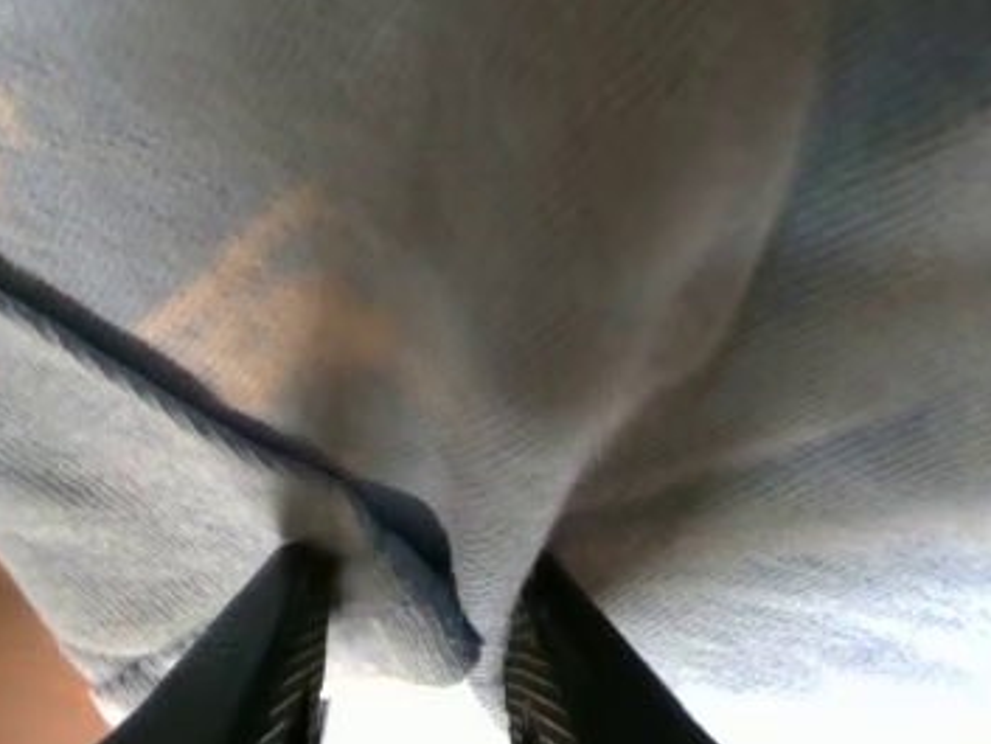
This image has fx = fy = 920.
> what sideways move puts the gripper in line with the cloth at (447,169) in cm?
right 0.3
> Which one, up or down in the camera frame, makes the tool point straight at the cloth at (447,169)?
up
